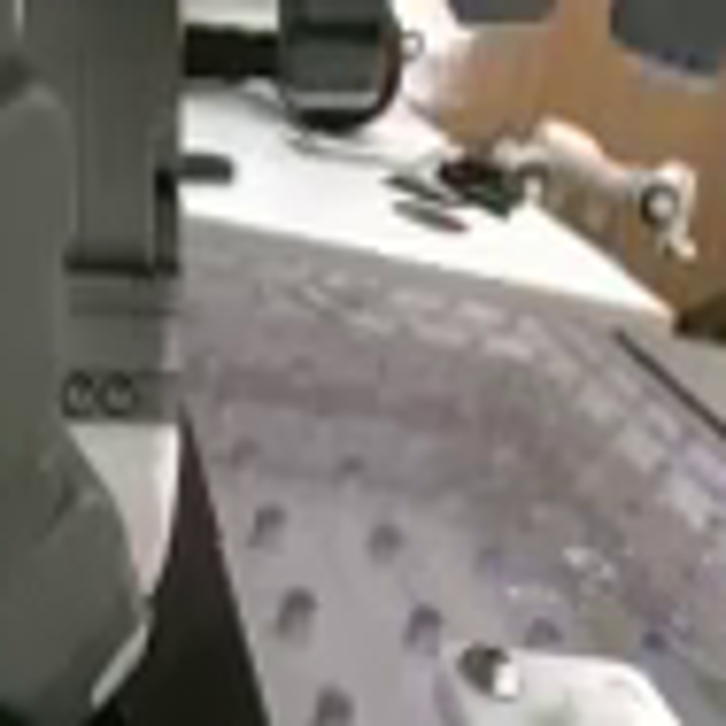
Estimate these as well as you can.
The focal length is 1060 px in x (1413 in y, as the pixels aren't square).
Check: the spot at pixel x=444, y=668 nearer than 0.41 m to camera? yes
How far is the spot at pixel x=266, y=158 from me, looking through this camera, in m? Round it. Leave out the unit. 0.83
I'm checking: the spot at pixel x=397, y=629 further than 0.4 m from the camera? no
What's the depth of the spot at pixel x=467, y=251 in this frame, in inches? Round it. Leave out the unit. 30
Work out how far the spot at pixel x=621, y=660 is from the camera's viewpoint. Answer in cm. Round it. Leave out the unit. 21
